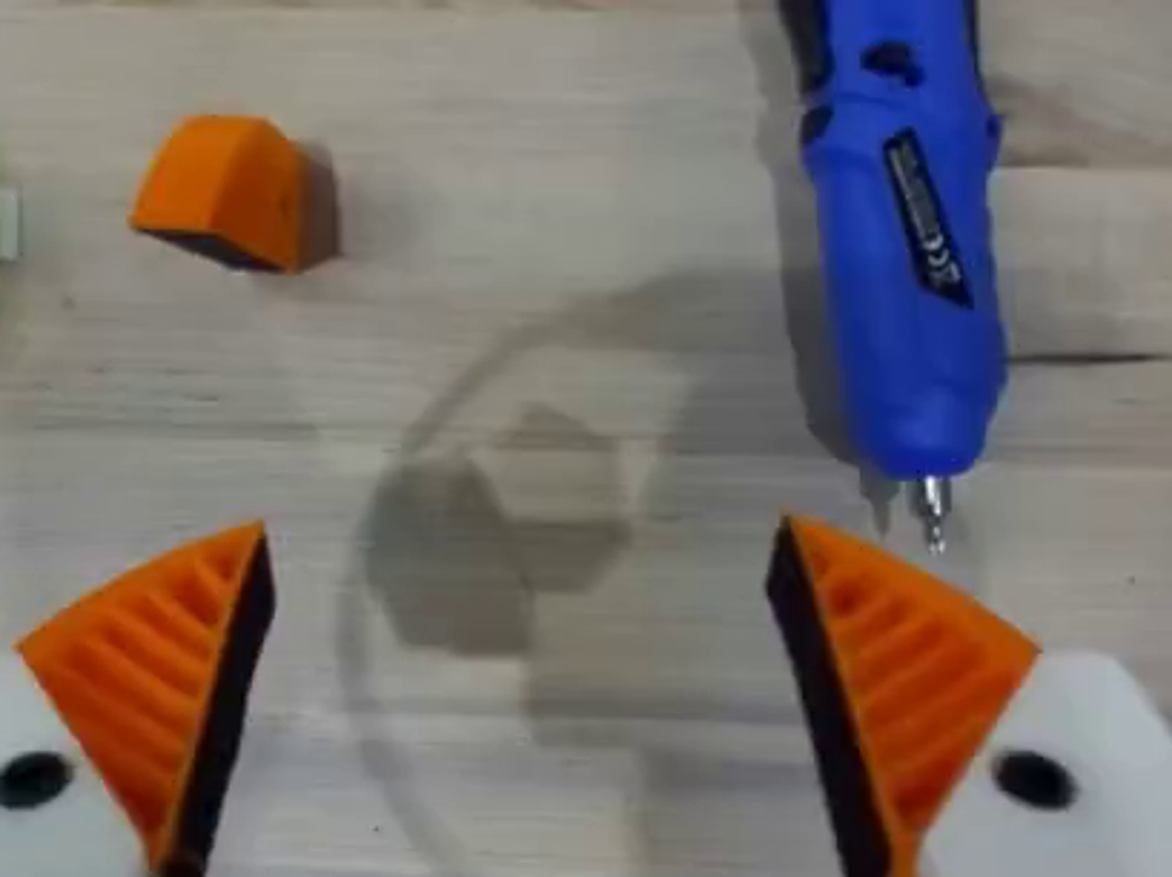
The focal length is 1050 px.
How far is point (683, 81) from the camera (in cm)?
32.7
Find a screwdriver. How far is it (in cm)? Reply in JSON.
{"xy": [901, 245], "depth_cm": 28.7}
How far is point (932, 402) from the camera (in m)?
0.291
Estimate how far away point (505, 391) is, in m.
0.339
